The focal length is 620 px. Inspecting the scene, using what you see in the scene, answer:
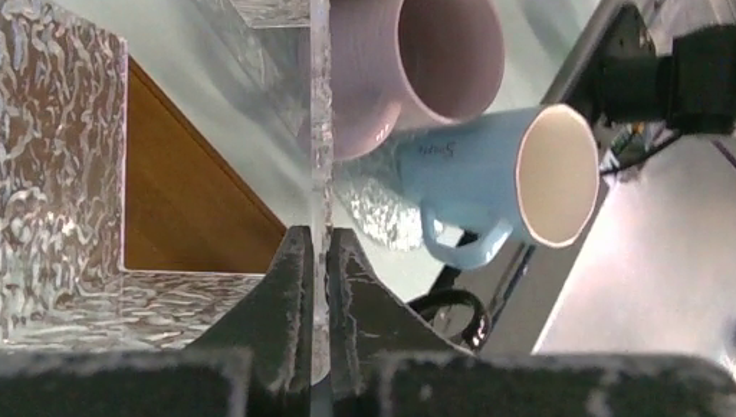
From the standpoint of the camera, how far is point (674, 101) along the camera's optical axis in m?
0.515

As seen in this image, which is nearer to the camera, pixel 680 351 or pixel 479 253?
pixel 479 253

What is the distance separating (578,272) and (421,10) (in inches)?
12.98

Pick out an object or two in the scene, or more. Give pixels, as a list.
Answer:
- clear box (40,145)

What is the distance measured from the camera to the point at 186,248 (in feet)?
1.050

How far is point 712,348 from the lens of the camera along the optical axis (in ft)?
2.606

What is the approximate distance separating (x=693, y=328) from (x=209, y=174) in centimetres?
65.9

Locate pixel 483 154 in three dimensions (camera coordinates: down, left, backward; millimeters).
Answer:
(-32, -67, -364)

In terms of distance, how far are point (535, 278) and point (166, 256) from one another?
34.3 centimetres

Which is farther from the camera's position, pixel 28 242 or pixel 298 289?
pixel 28 242

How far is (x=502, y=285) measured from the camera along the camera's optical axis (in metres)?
0.521

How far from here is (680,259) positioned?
2.390 ft

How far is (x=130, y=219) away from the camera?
0.981 ft

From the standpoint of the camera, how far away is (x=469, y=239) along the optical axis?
39.0 centimetres

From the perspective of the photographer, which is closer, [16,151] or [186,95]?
[16,151]

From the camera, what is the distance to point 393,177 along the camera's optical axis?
1.435ft

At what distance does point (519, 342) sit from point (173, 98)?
356 mm

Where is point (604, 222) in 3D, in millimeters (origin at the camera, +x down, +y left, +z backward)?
(12, -231, -621)
